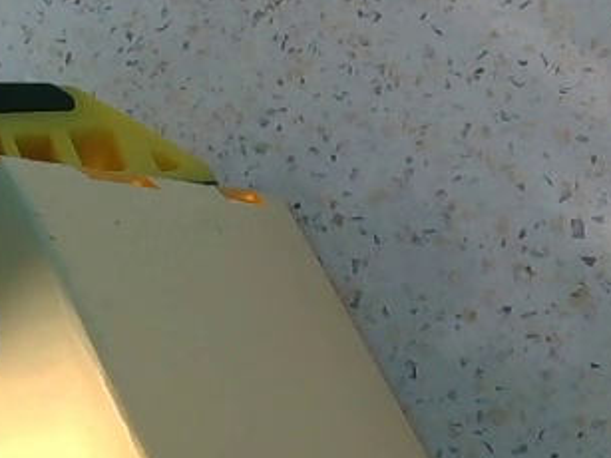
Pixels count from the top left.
Prompt: Find which of the spot at pixel (233, 208) and the box @ (281, 419) lies farther from the camera.
Response: the spot at pixel (233, 208)

Prompt: How far off is the box @ (281, 419) from the spot at pixel (100, 449)?
Response: around 3.9 cm

Prompt: Checking: how far is the spot at pixel (486, 329) from my camera right now?
Response: around 18.3 cm

Prompt: What's the depth of the spot at pixel (265, 415) in this frame?
Response: around 13.4 cm

Prompt: Work out how far the spot at pixel (365, 295) is from the camera's viewpoint.
Response: around 19.5 cm

Prompt: how far the spot at pixel (464, 421) from the spot at pixel (365, 295)
Response: around 3.9 cm

Prompt: distance from camera to the spot at pixel (464, 421)?
Response: around 18.4 cm

